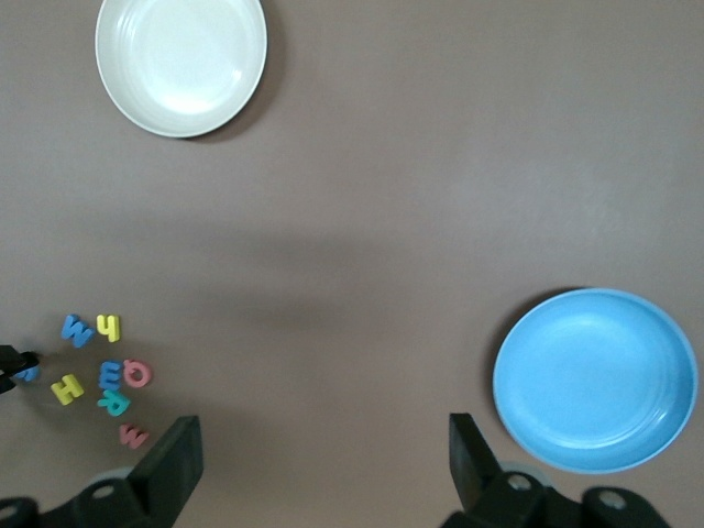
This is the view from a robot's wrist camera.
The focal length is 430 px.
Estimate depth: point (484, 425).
Roughly 18.9 inches.

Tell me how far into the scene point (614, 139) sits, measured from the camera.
Roughly 17.1 inches.

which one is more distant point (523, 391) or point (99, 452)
Point (99, 452).

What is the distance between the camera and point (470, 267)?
Roughly 18.4 inches.

